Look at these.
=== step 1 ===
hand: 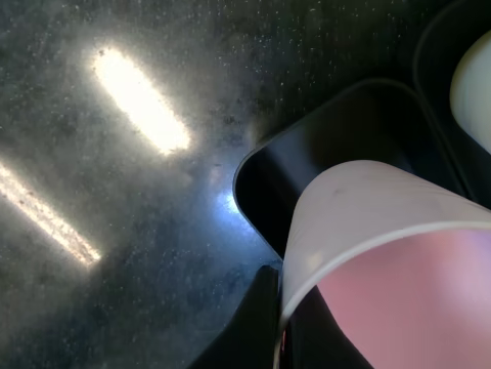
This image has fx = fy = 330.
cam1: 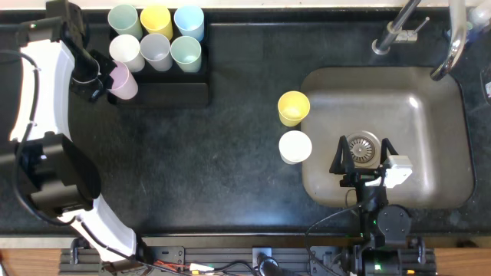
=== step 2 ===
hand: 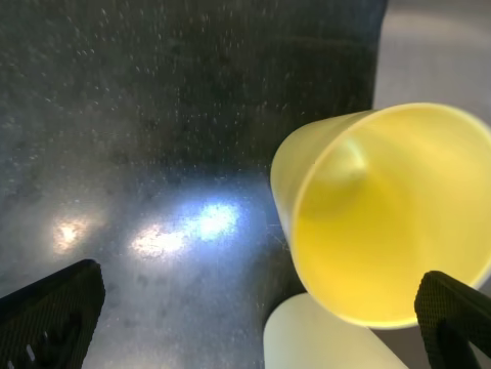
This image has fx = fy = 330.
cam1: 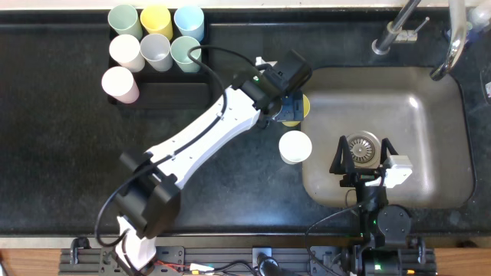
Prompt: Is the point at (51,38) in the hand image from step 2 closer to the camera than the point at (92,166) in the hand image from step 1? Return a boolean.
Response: true

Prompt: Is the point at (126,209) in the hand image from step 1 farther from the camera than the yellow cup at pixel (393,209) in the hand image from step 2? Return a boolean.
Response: true

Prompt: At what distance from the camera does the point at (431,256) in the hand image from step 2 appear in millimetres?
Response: 128 mm

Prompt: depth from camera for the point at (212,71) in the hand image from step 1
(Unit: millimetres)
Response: 163 mm

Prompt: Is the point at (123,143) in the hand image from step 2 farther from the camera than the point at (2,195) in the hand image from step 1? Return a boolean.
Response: false

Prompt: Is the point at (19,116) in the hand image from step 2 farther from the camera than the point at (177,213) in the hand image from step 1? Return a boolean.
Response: false

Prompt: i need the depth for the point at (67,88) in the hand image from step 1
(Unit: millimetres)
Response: 170 mm

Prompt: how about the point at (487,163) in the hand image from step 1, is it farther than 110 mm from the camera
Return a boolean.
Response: true

